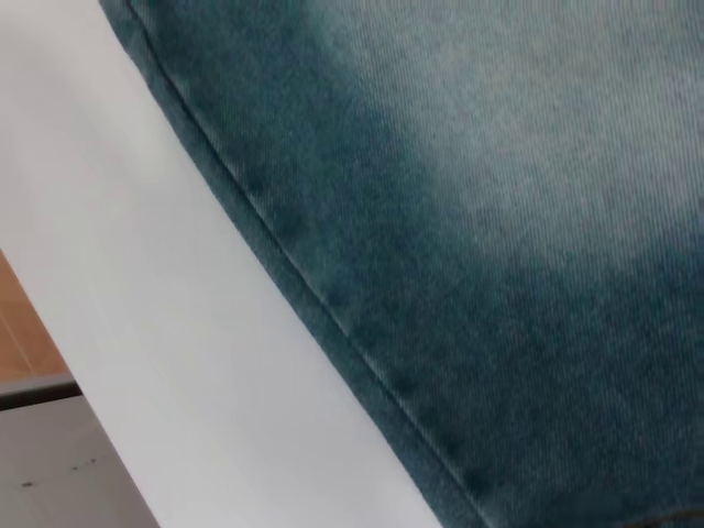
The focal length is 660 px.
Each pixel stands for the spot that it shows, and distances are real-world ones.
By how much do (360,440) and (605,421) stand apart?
0.243 ft

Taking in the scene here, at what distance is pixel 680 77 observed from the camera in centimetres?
17.1

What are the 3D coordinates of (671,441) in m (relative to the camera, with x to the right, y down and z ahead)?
(0.080, 0.045, 0.172)

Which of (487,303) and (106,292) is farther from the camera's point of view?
(106,292)

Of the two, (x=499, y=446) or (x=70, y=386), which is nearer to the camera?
(x=499, y=446)

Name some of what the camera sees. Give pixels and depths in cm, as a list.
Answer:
- shorts (495, 219): 19.2 cm

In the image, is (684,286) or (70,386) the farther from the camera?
(70,386)

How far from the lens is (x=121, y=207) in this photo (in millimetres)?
253

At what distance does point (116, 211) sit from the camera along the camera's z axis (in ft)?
0.835

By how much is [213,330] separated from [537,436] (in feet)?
0.376

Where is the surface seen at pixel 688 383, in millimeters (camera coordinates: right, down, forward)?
(84, 30, 171)

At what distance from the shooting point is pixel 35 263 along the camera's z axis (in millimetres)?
274

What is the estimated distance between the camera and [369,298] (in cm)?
20.8

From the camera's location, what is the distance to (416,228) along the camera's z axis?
0.202 meters

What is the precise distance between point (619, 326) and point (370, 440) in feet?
0.272

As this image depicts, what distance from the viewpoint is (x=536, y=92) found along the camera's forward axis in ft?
0.611

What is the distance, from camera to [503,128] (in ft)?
0.625

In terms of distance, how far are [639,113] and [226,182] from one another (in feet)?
0.432
